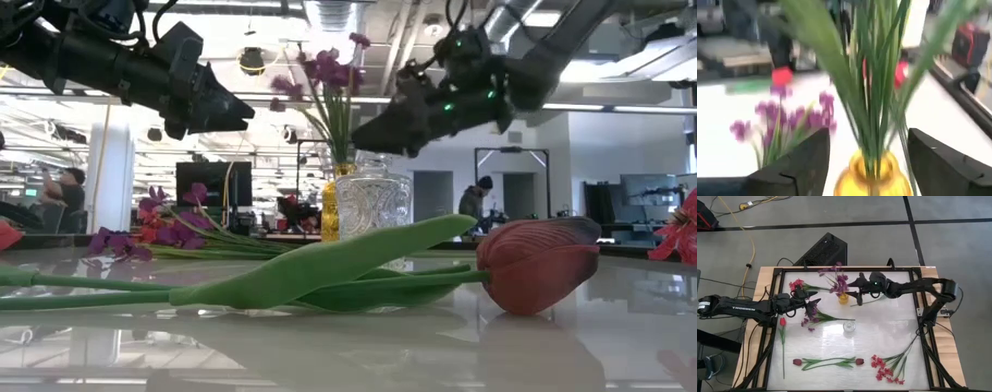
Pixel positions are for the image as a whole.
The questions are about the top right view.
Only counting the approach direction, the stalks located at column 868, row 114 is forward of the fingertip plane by 0.3 in.
